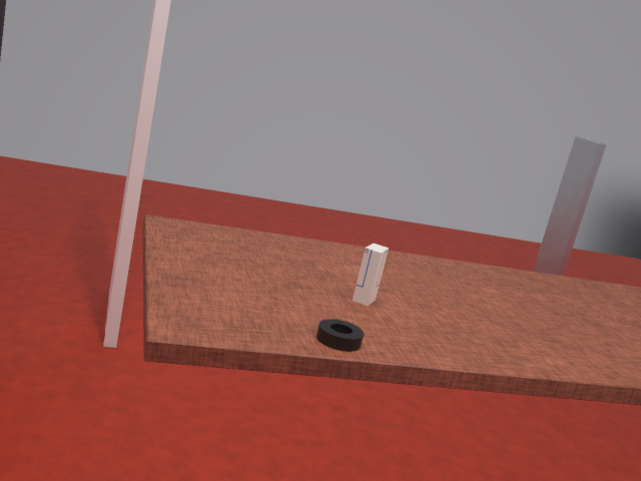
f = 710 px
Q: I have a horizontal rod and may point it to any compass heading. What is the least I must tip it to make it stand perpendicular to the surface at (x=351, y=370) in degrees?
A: 0°
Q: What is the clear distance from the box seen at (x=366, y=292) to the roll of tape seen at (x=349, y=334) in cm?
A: 14 centimeters
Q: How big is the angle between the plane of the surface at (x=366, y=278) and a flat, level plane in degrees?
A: 90°
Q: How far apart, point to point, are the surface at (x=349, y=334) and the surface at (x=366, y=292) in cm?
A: 19 centimeters
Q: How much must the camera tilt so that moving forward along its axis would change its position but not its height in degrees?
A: 15°
